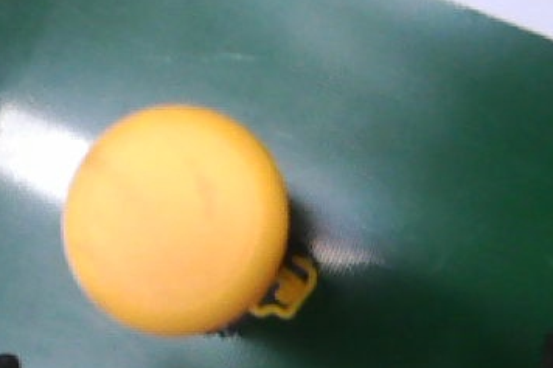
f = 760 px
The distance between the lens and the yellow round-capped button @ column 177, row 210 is 12.4 centimetres.
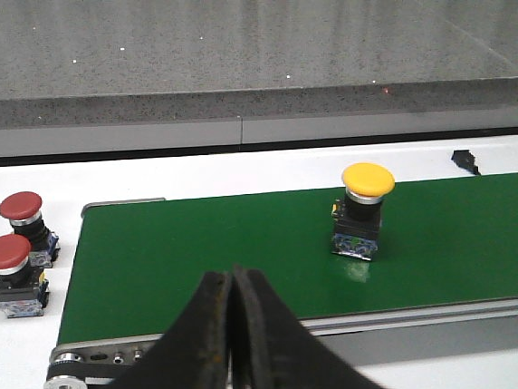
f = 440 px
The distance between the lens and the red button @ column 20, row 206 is 41.5 centimetres.
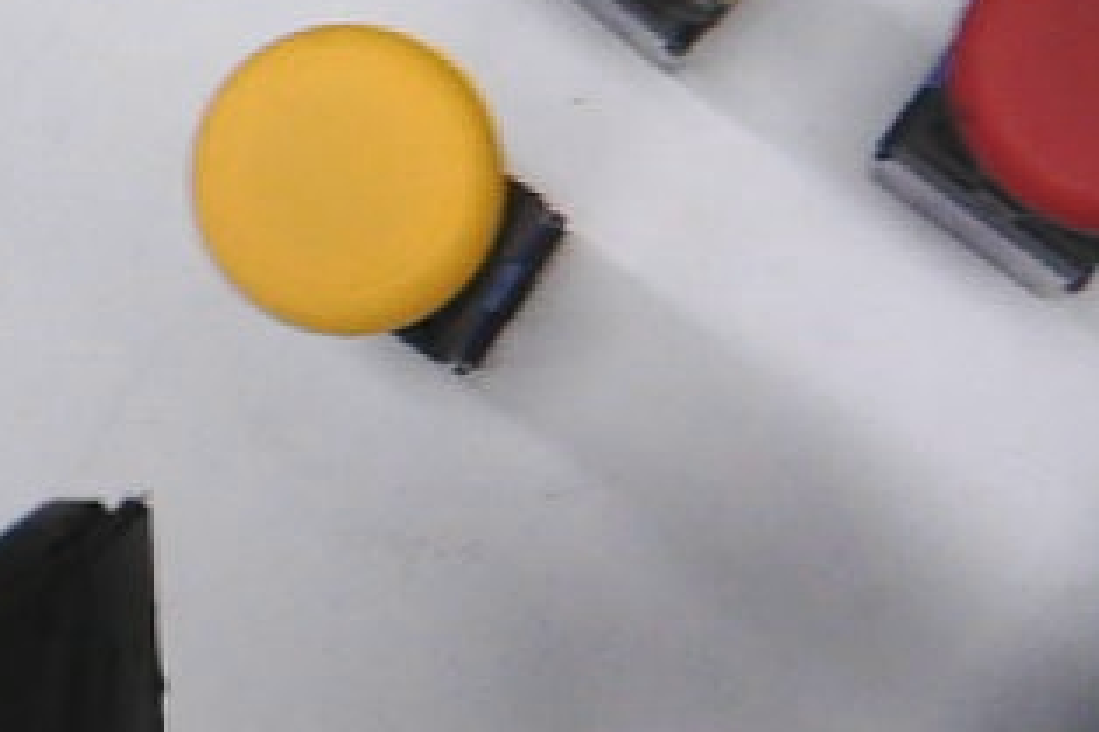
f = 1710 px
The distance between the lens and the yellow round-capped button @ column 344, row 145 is 20.4 centimetres.
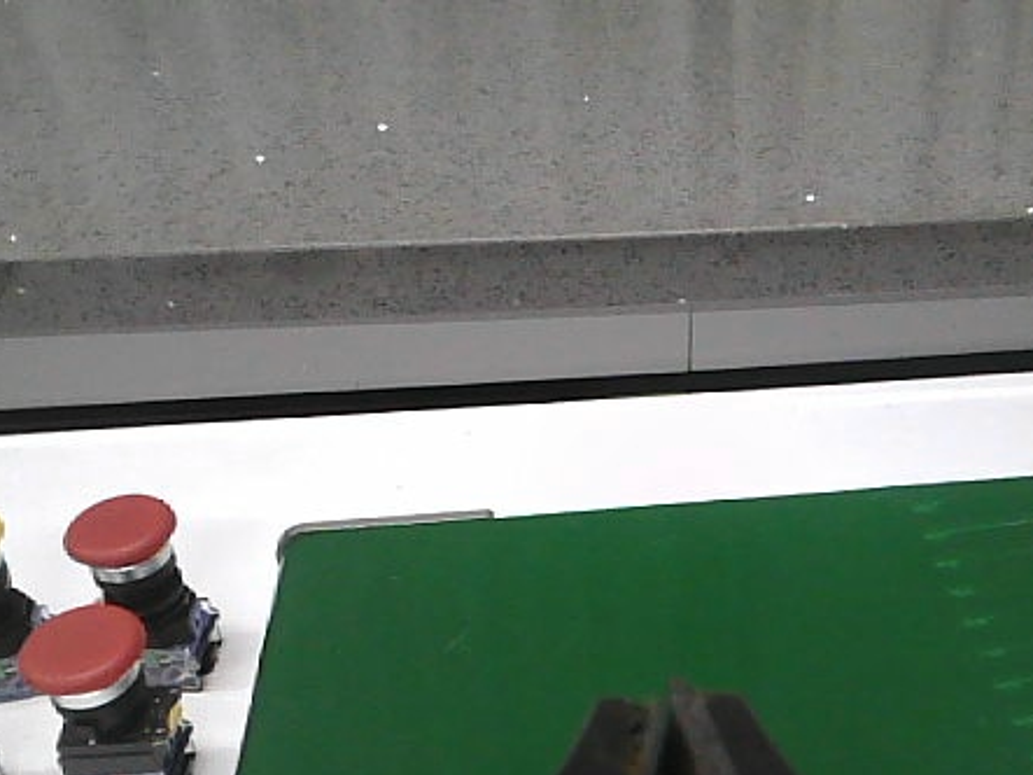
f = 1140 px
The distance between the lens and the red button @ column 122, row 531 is 41.6 centimetres.
